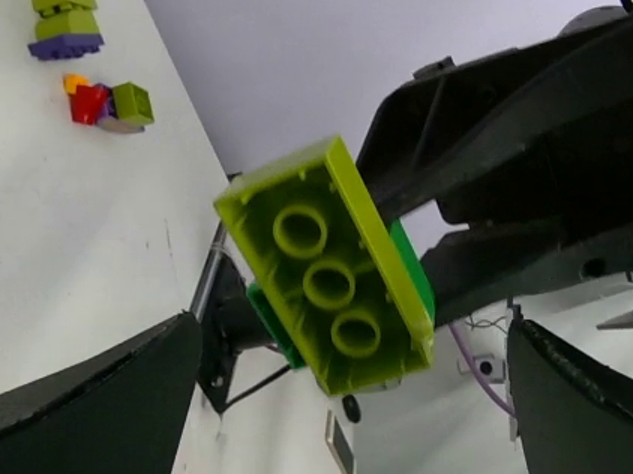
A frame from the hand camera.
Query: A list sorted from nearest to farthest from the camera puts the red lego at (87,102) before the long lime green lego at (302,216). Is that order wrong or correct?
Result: Wrong
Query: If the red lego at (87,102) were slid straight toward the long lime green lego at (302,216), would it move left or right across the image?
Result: Right
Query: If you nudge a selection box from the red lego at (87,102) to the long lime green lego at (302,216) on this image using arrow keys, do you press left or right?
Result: Right
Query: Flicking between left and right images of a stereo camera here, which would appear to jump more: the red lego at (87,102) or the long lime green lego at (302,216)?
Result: The long lime green lego
